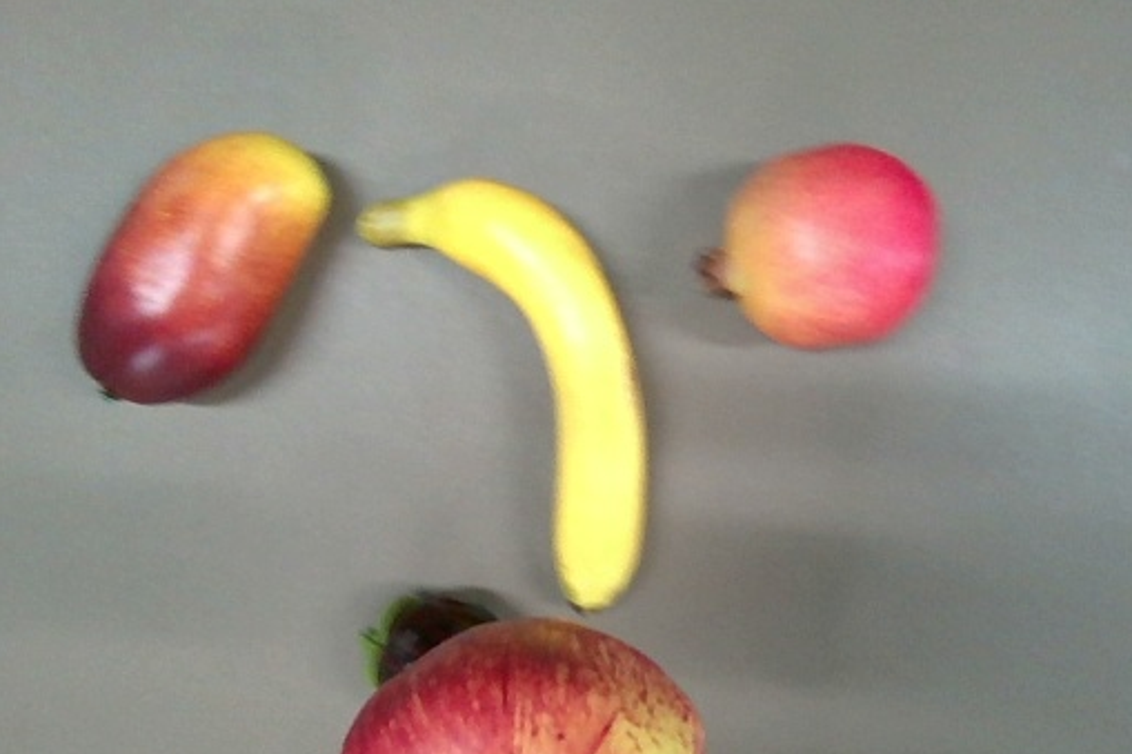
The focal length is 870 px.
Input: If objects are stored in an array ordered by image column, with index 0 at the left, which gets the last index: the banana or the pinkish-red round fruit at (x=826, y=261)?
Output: the pinkish-red round fruit
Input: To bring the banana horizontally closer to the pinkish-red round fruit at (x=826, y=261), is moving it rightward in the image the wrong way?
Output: no
